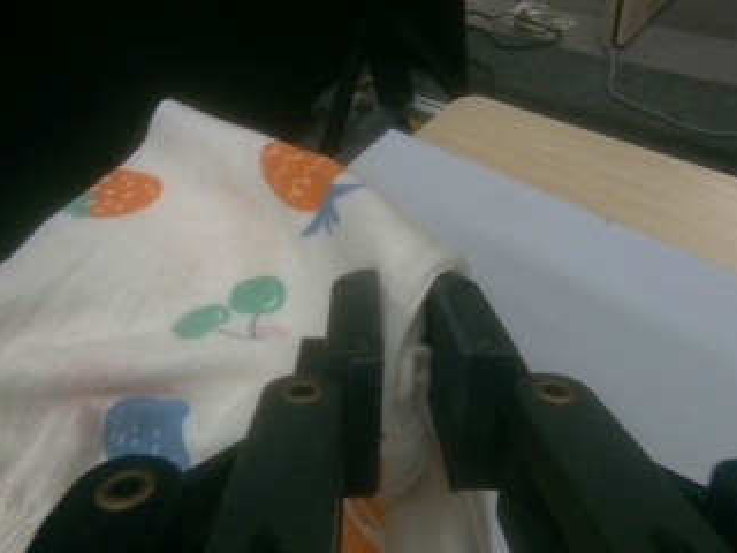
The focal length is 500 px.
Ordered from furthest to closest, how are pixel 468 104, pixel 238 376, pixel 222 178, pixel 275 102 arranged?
pixel 275 102 → pixel 468 104 → pixel 222 178 → pixel 238 376

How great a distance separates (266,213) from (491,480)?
0.091 meters

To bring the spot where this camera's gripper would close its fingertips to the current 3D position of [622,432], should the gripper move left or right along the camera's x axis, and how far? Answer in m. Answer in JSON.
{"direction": "right", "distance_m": 0.024}

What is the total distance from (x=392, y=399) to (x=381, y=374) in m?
0.015

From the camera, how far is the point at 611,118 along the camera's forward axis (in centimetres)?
136.9

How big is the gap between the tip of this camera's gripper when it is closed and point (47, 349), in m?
0.081

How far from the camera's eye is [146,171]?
16.2 centimetres

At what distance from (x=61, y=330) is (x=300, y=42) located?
1365 millimetres

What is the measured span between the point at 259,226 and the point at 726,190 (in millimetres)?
365

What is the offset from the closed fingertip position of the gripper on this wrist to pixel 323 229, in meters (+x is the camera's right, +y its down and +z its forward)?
(-0.017, -0.018, 0.007)

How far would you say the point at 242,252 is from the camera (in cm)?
13.5

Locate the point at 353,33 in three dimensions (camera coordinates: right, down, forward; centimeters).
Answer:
(-4.2, -66.8, 137.0)

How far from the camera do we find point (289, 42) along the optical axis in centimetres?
129.4

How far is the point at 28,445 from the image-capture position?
107 mm

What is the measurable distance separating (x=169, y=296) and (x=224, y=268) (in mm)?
16

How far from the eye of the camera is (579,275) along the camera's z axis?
319 mm

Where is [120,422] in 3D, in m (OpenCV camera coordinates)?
(-0.053, 0.032, 0.106)

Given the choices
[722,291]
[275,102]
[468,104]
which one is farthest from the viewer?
[275,102]

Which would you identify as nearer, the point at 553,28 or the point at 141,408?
the point at 141,408

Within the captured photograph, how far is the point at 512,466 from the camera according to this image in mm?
68

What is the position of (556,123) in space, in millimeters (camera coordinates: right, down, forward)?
(163, -134, 439)

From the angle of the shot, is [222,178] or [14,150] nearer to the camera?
[222,178]

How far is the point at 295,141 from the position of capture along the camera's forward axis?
1484 mm

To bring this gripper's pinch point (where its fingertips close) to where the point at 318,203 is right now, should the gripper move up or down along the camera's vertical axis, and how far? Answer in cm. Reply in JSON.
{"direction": "up", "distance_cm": 2.5}

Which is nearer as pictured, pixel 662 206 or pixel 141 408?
pixel 141 408

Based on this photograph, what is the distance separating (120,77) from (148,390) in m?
1.082

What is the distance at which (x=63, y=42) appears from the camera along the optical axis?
2.879ft
